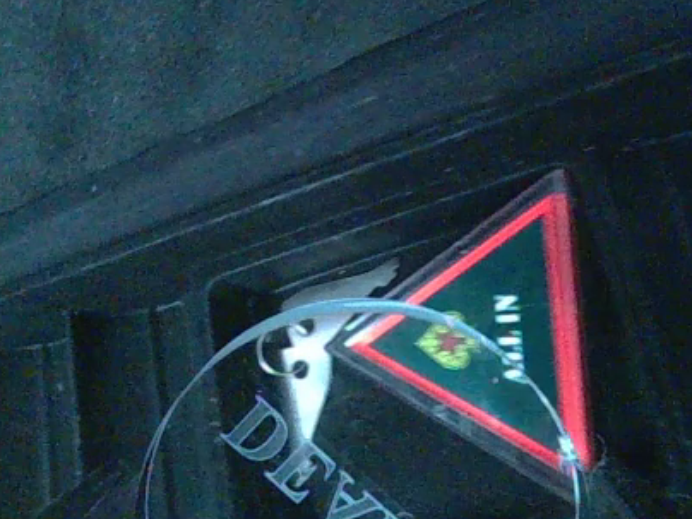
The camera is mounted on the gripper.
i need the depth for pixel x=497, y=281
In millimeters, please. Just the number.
151

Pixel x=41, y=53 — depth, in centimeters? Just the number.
14.8

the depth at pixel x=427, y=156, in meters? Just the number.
0.145

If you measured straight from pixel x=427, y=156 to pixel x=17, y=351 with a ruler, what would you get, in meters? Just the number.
0.148

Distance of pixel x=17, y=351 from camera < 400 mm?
yes

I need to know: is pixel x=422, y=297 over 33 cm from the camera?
no

